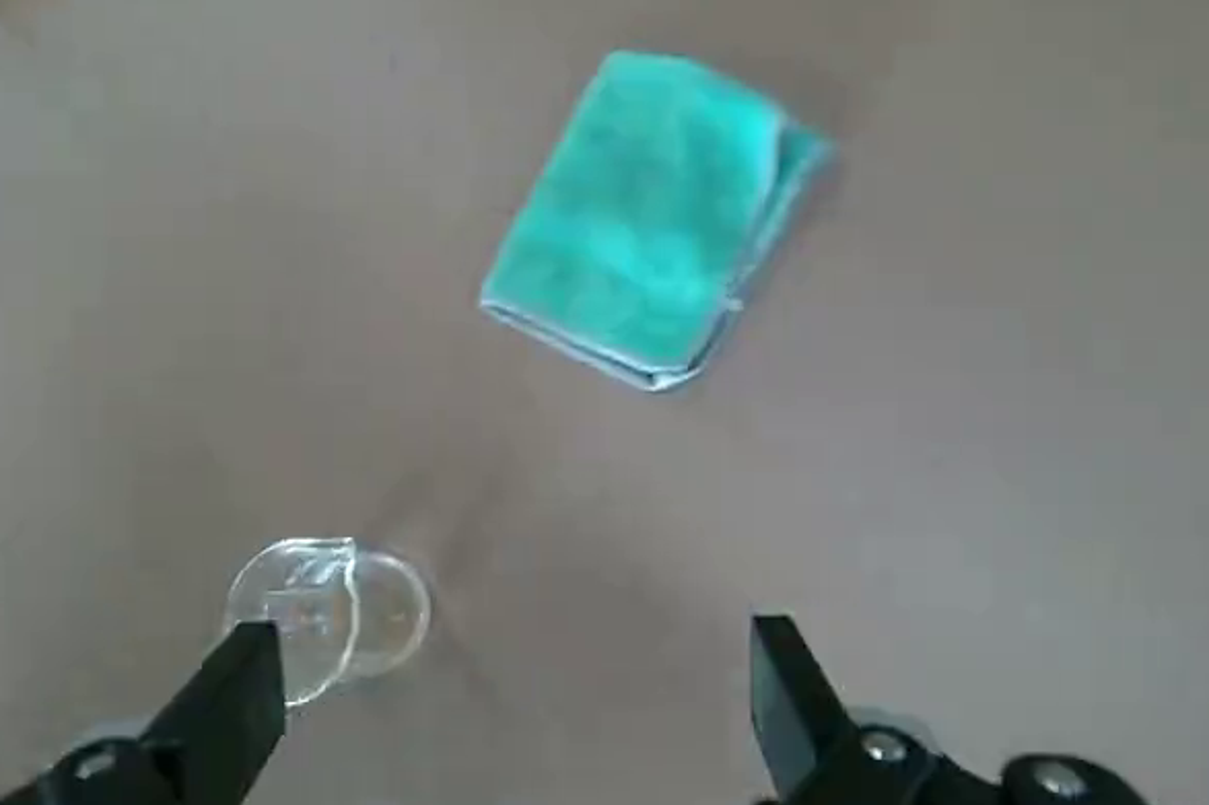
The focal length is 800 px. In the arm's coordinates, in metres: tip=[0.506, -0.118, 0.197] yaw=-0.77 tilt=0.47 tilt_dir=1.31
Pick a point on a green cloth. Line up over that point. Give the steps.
Green cloth: pixel (672, 184)
Going straight down, the gripper lands at: (662, 600)
Gap right in the picture ≈ 0.016 m
Gap up in the picture ≈ 0.185 m
Picture right, in the arm's axes = (cos(yaw), sin(yaw)) = (cos(-0.77), sin(-0.77)) = (0.718, -0.696)
Picture up, in the arm's axes = (-sin(yaw), cos(yaw)) = (0.696, 0.718)
Move = gap right × picture right + gap up × picture up = 0.016 × (0.718, -0.696) + 0.185 × (0.696, 0.718) = (0.140, 0.122) m
Target = tip + move = (0.506, -0.118) + (0.140, 0.122) = (0.646, 0.004) m
Length of the move = √(0.140² + 0.122²) = 0.186 m
Lined up already (within 0.02 m)? 0.186 ≥ 0.02, so no
